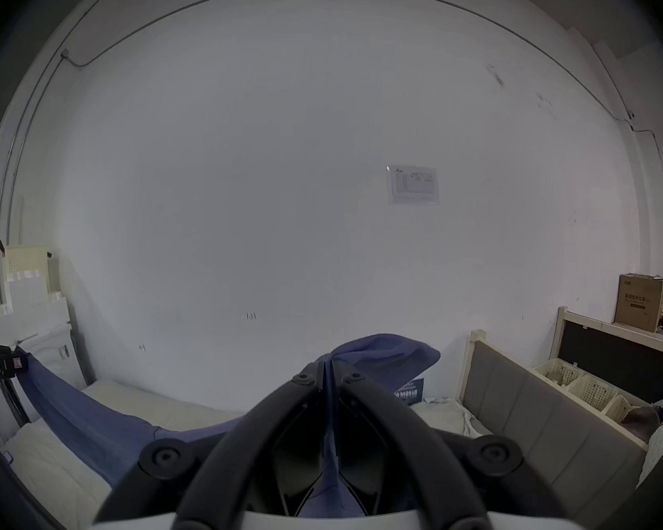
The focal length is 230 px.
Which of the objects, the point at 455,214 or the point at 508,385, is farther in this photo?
the point at 455,214

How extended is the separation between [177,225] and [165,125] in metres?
0.539

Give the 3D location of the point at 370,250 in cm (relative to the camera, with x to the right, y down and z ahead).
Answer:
(15.0, -5.6, 86.3)

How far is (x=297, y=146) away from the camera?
2.696ft

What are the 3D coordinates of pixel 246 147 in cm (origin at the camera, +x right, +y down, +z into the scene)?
(-34.7, -47.9, 81.0)

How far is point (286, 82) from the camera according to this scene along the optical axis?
794mm

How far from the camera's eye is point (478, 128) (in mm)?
847

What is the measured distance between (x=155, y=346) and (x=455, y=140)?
1.721 meters

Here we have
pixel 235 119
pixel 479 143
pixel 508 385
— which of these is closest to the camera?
pixel 508 385

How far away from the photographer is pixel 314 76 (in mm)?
798

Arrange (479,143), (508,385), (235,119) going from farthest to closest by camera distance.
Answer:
1. (479,143)
2. (235,119)
3. (508,385)

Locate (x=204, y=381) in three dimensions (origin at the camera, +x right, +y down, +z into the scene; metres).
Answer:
(-0.586, 0.541, 0.858)

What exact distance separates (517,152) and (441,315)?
99.6 centimetres

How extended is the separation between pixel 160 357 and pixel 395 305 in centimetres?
113.1

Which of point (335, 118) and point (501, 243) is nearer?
point (335, 118)

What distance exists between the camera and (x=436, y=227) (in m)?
0.871

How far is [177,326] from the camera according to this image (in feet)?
2.762

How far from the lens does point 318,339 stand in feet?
2.869

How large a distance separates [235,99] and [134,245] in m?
0.819

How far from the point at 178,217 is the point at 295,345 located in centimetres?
73.5

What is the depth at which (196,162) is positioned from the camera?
80.1 centimetres

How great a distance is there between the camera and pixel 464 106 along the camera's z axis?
83.6cm
